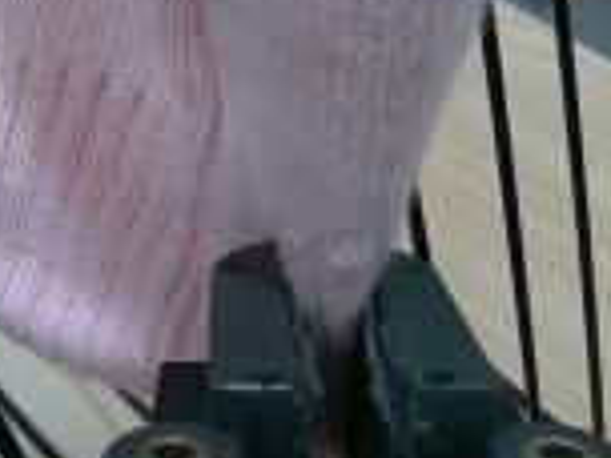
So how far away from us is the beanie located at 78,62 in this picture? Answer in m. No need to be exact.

Approx. 0.12m

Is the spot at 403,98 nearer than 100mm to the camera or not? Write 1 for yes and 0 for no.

1

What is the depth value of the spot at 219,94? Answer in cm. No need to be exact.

Approx. 11cm

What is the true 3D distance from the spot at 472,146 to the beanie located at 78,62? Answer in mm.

Approx. 270mm

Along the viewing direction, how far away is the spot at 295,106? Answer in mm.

Approx. 85mm

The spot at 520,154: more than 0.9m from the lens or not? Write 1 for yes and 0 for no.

0

